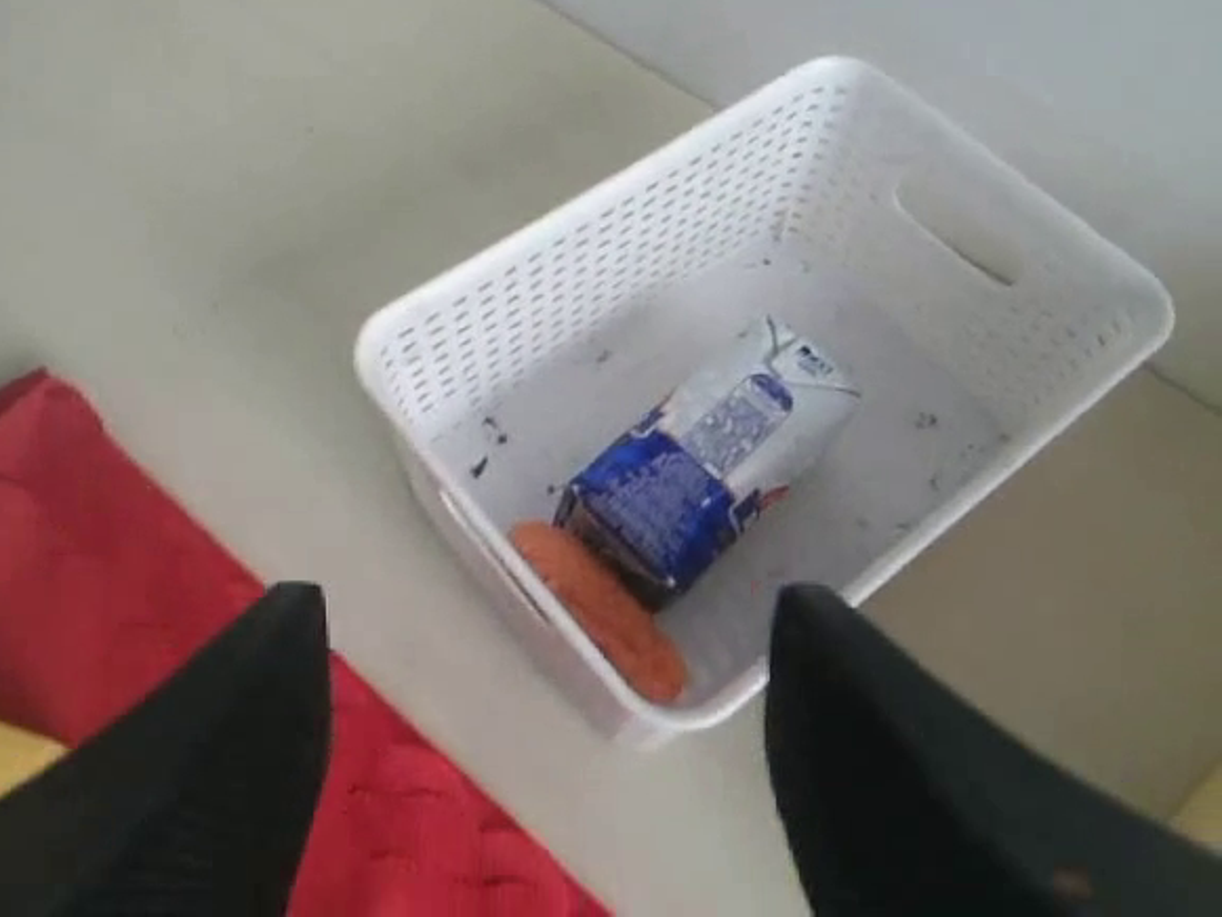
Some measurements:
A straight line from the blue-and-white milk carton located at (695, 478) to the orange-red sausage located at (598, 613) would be 5 cm long.
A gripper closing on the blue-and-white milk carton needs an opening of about 5 cm.
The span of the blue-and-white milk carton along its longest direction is 10 cm.
